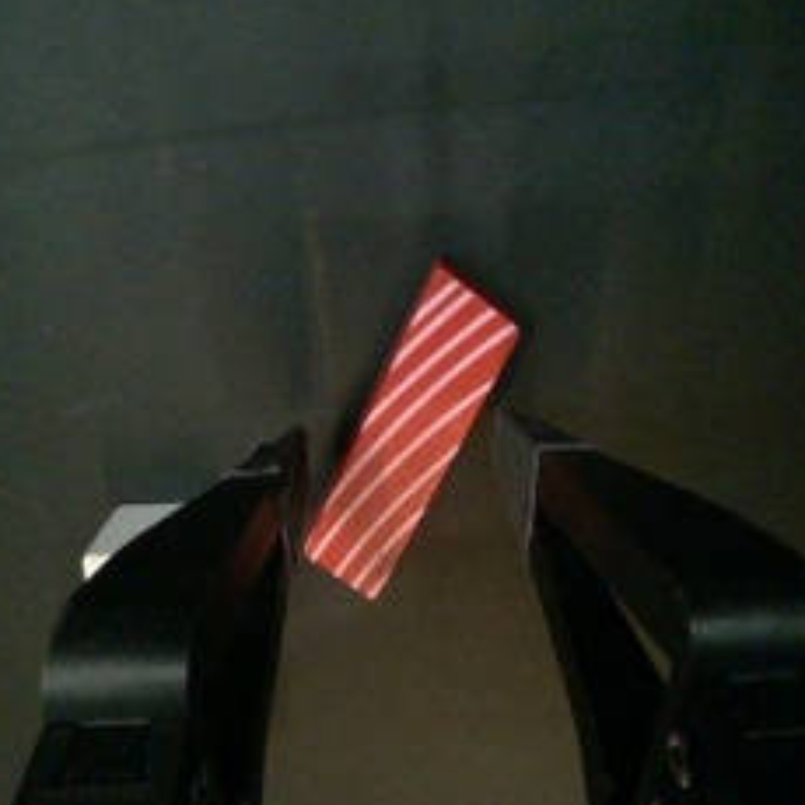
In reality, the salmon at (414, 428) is 2.4 cm wide.
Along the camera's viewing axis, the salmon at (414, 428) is 13.8 cm out.
